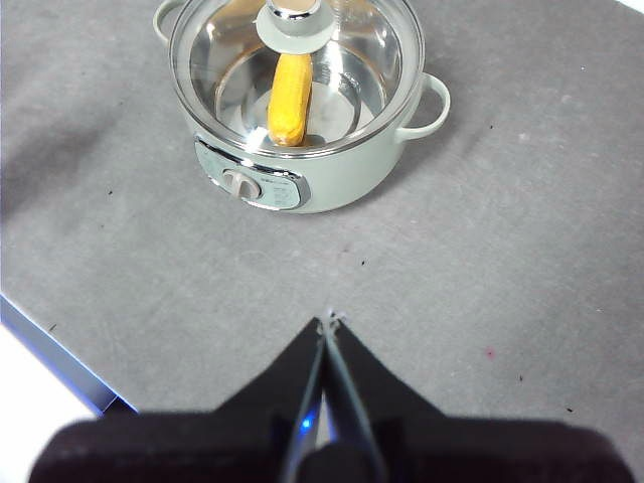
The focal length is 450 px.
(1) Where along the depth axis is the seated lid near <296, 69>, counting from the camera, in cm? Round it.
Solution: Depth: 47cm.
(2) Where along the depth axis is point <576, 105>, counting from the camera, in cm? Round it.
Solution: Depth: 57cm.
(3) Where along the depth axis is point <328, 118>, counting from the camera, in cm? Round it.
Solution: Depth: 53cm.
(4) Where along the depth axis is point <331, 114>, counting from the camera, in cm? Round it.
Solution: Depth: 53cm.
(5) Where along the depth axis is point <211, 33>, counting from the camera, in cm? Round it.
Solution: Depth: 45cm.
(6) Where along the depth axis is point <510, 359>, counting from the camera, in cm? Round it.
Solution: Depth: 46cm.
